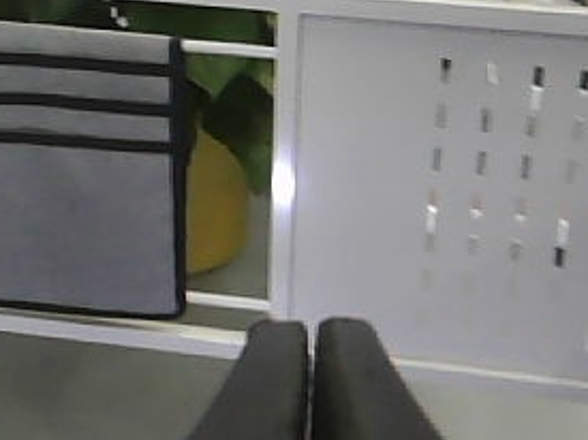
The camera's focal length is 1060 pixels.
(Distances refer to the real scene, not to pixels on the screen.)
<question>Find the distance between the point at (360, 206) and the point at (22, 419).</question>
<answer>I get 82.2 cm.</answer>
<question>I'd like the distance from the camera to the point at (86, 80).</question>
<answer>It's about 94.2 cm away.</answer>
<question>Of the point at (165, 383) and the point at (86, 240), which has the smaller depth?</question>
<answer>The point at (86, 240), by the look of it.</answer>
